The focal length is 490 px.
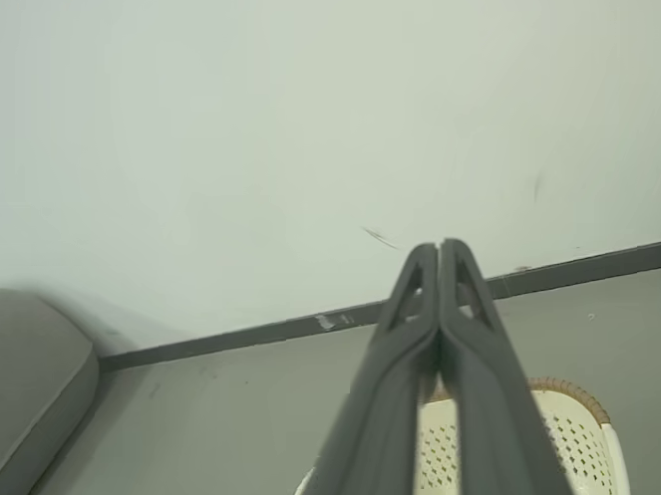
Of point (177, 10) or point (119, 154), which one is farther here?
point (119, 154)

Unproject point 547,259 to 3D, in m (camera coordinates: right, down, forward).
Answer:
(0.310, 0.018, 0.664)

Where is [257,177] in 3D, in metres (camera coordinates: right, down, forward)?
(-0.101, -0.101, 0.741)

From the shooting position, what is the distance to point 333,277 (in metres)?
0.832

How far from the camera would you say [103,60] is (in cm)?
69.2

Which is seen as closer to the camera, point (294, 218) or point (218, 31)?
point (218, 31)

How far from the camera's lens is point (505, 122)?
552 millimetres

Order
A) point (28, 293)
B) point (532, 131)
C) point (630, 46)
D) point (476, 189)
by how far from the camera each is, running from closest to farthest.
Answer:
point (630, 46)
point (532, 131)
point (476, 189)
point (28, 293)

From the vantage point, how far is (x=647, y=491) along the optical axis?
439 mm

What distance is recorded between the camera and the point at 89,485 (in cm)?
96.4

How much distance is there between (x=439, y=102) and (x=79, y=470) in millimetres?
957

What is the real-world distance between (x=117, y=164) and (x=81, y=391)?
55.4cm

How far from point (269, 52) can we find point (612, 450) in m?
0.542

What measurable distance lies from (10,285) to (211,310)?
0.493 metres

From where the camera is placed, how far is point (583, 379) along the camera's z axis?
563 mm

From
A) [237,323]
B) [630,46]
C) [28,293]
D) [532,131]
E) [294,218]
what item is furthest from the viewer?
[28,293]

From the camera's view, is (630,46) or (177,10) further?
(177,10)

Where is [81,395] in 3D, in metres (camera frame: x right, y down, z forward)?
(-0.508, 0.308, 1.115)

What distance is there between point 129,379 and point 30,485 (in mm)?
264

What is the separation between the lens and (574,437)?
428mm

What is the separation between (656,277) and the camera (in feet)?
1.980

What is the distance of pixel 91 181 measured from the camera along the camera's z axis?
86.2cm

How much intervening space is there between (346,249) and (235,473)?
0.381m
